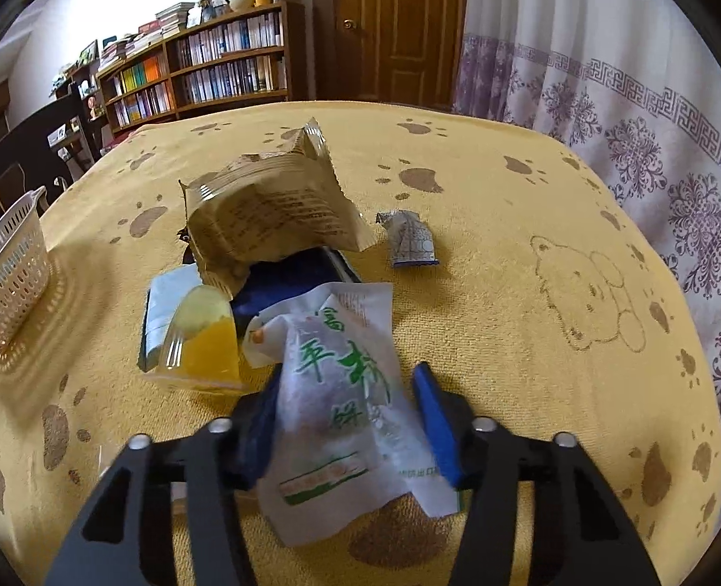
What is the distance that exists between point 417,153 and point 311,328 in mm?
235

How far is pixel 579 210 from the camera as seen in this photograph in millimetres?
228

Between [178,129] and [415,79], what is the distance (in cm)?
138.2

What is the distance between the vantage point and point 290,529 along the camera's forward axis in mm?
77

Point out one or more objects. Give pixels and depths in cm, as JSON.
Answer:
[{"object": "tan biscuit bag", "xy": [270, 215], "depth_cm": 11.5}, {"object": "white pastry packet", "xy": [341, 399], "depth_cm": 9.4}, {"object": "dark blue packet", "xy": [289, 286], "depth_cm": 13.7}, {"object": "orange jelly cup", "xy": [206, 345], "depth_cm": 9.9}]

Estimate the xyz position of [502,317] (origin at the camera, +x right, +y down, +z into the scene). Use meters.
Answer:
(0.078, 0.013, 0.146)

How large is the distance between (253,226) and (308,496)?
0.109m

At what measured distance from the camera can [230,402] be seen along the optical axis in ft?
0.376

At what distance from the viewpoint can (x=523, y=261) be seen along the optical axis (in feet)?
0.574

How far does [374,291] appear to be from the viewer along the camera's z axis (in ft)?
0.448

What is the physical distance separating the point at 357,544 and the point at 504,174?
1.033 ft

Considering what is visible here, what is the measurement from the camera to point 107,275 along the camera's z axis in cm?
16.0

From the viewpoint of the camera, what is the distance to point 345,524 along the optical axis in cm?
8.2

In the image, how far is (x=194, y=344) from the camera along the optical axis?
9.6cm

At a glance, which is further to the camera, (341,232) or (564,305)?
(564,305)

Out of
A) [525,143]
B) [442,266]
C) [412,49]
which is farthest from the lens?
[412,49]

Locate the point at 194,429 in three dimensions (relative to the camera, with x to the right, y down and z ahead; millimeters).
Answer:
(-75, 62, 105)
